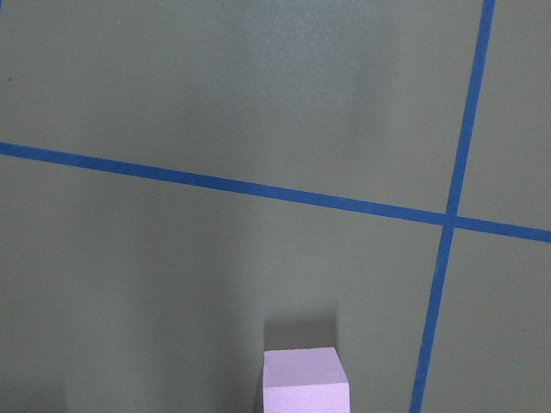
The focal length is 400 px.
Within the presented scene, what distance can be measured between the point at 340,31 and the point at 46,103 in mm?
250

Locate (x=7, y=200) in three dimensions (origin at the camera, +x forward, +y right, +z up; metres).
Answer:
(0.328, -0.222, 0.004)

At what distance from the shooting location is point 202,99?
1.081ft

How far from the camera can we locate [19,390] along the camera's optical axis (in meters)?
0.34

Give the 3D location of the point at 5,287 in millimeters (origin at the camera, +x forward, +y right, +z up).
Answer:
(331, -226, -69)

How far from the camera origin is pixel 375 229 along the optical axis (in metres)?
0.34

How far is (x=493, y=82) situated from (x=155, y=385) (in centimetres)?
38.8

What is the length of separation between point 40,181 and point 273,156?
194 millimetres

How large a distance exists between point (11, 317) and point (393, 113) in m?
0.36

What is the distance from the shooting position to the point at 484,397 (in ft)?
1.15

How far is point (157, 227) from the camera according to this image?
33.3 cm

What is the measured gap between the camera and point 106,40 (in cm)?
32.4

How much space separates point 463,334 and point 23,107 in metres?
0.42

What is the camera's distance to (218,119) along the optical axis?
1.085 ft

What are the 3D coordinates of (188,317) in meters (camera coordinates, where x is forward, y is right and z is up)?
(0.338, -0.074, -0.095)

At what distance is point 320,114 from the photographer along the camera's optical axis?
0.33m

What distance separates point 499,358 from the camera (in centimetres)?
34.9

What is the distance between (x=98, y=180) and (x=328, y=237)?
0.20 metres
